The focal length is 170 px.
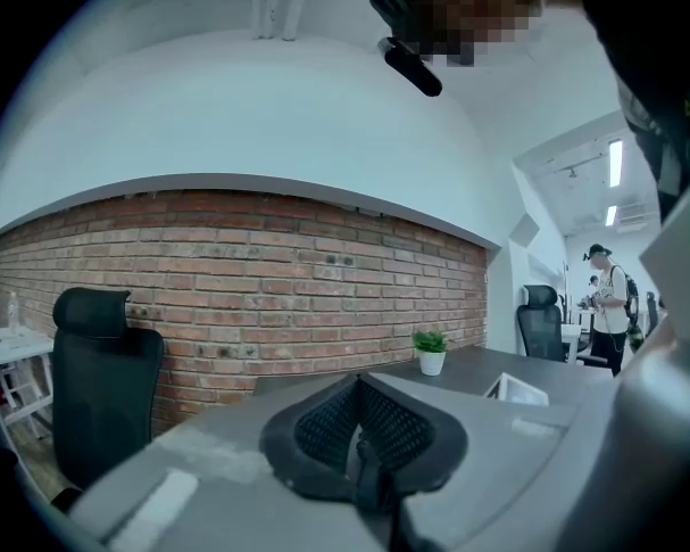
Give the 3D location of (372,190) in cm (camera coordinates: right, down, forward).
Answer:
(9.8, -31.4, 59.1)

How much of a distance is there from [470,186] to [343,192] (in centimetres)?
82.2

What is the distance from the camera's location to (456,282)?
87.8cm

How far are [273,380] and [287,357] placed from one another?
9.2 cm

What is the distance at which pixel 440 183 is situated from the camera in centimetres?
72.6

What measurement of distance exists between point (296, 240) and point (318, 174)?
0.245 meters

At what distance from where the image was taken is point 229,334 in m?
0.506

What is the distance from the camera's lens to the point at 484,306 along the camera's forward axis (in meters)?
0.972

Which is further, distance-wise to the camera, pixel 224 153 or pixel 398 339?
pixel 398 339

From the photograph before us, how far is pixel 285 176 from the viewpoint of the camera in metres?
0.493

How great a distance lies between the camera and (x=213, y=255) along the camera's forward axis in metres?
0.517

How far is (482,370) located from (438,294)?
0.421 metres

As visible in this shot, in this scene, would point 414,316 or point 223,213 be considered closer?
point 223,213

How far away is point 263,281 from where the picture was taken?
0.567 meters

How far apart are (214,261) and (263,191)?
29.7 centimetres

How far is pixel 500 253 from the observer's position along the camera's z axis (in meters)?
0.920

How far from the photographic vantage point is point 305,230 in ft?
2.082

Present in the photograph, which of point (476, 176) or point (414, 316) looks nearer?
point (414, 316)

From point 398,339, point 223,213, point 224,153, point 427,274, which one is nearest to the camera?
point 224,153

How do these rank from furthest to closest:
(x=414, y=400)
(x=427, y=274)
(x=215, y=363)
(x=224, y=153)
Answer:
(x=427, y=274), (x=215, y=363), (x=224, y=153), (x=414, y=400)

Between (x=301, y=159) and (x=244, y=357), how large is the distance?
70.1cm

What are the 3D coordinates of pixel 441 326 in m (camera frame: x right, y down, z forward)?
(0.511, 0.262, 0.809)

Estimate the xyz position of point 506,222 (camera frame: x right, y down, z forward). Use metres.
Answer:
(1.168, -0.408, 0.941)
